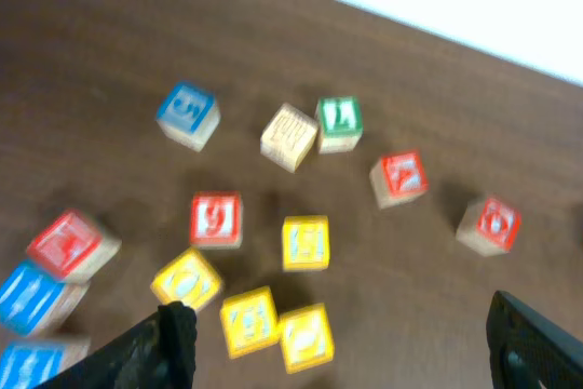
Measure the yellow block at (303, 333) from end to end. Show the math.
True size ≈ 3.6 cm
Edge pixels: (298, 310), (312, 367)
Apparent size = √((312 - 298)² + (367 - 310)²) = 59 px
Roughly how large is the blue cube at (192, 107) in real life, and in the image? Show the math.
True size ≈ 4.4 cm
Edge pixels: (176, 141), (202, 89)
Apparent size = √((202 - 176)² + (141 - 89)²) = 58 px
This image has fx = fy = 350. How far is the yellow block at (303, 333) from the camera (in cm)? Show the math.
Depth = focal length · true size / apparent size = 350 · 3.6 / 59 = 21.4 cm
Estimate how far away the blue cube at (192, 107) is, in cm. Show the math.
Depth = focal length · true size / apparent size = 350 · 4.4 / 58 = 26.6 cm
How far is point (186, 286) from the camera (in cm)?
22.2
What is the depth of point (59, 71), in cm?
27.7
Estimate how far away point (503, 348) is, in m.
0.09
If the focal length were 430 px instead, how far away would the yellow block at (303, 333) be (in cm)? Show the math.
Depth = focal length · true size / apparent size = 430 · 3.6 / 59 = 26.2 cm
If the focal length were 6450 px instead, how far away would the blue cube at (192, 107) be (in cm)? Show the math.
Depth = focal length · true size / apparent size = 6450 · 4.4 / 58 = 489.3 cm
